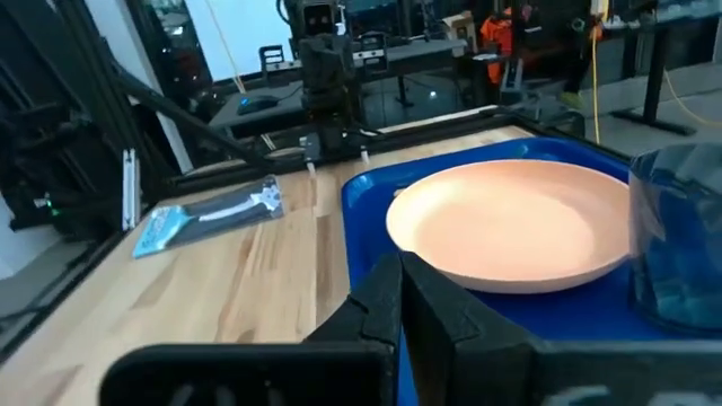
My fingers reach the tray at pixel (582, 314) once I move sixteen centimetres right, twelve centimetres down and fourteen centimetres forward.
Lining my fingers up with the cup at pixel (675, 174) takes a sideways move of twenty centimetres right.
